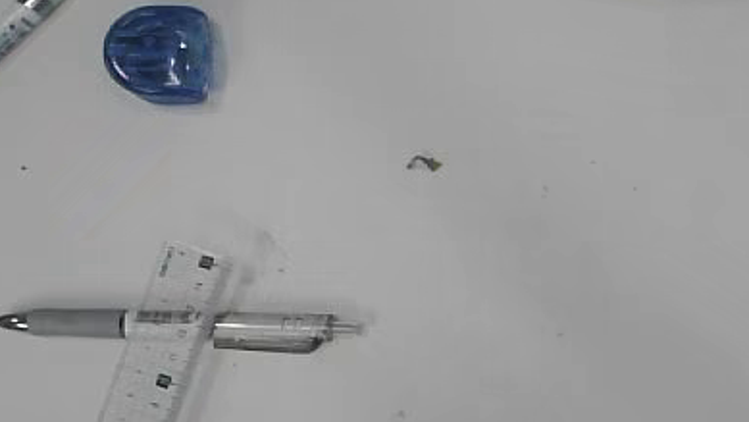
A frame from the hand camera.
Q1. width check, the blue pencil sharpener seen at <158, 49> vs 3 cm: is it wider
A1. yes

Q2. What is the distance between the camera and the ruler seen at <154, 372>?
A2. about 37.7 cm

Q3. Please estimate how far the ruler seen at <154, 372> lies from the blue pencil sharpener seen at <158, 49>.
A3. about 12.8 cm

